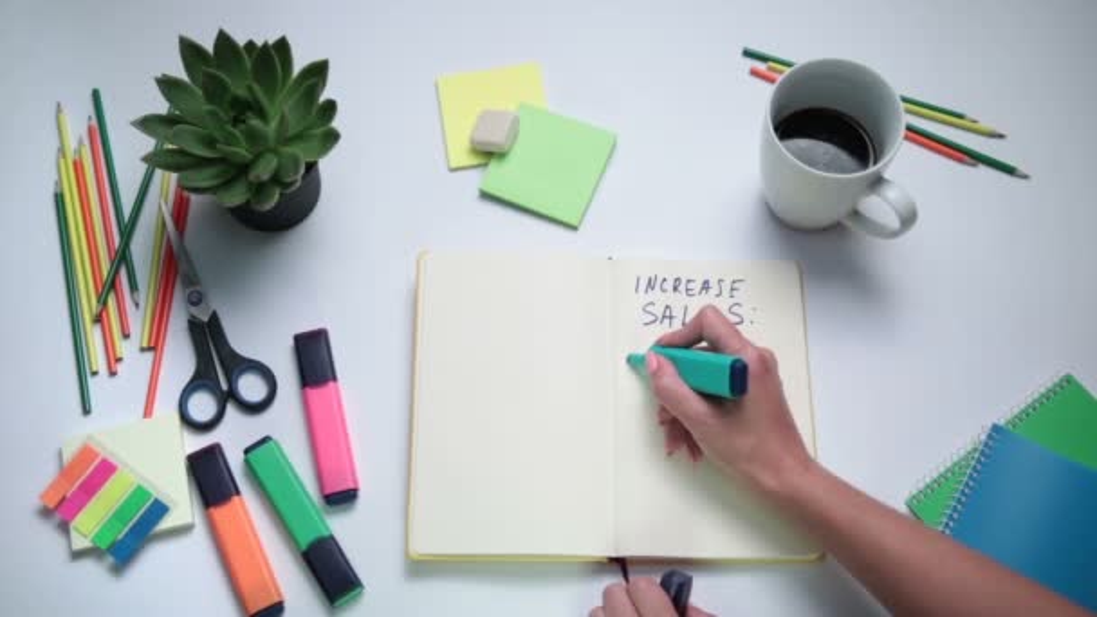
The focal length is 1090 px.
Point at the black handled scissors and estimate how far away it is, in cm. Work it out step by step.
Position in the image: (208, 350)
Opposite edges: (163, 201), (248, 412)
Span in pixels = sqrt((248 - 163)^2 + (412 - 201)^2) = 227 px
Actual span ≈ 16.3 cm
Depth = focal length * actual span / span in pixels = 1090 * 16.3 / 227 = 78.3 cm
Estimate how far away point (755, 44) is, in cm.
88.3
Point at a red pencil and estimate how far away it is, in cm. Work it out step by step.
Position in the image: (165, 302)
Opposite edges: (147, 417), (183, 190)
Span in pixels = sqrt((183 - 147)^2 + (417 - 190)^2) = 230 px
Actual span ≈ 16.9 cm
Depth = focal length * actual span / span in pixels = 1090 * 16.9 / 230 = 80.1 cm
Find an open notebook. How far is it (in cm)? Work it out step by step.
Position in the image: (581, 408)
Opposite edges: (412, 415), (809, 405)
Span in pixels = sqrt((809 - 412)^2 + (415 - 405)^2) = 397 px
Actual span ≈ 28.1 cm
Depth = focal length * actual span / span in pixels = 1090 * 28.1 / 397 = 77.2 cm
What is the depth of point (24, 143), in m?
0.83
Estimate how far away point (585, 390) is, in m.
0.78
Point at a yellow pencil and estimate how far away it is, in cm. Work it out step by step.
Position in the image: (922, 110)
Opposite edges: (765, 64), (1004, 136)
Span in pixels = sqrt((1004 - 765)^2 + (136 - 64)^2) = 250 px
Actual span ≈ 19.5 cm
Depth = focal length * actual span / span in pixels = 1090 * 19.5 / 250 = 85.0 cm
